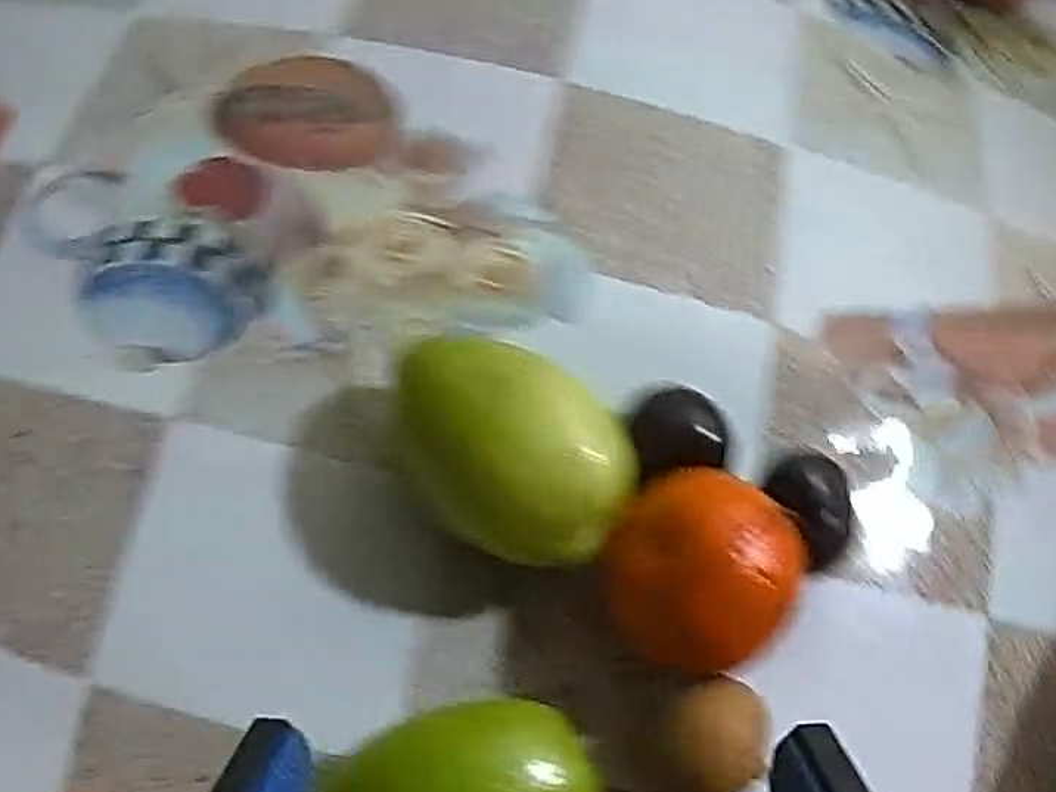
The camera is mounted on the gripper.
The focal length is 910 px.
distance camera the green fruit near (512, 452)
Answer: 16.5 cm
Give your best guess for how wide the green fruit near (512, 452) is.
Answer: 4.9 cm
